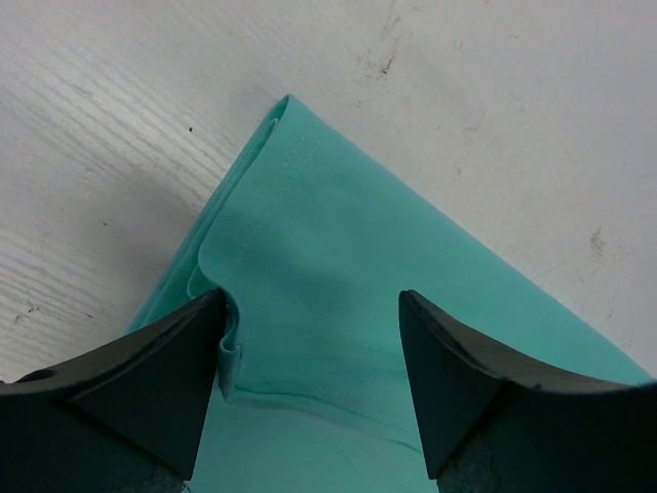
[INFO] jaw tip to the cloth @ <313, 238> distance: 4.2 centimetres
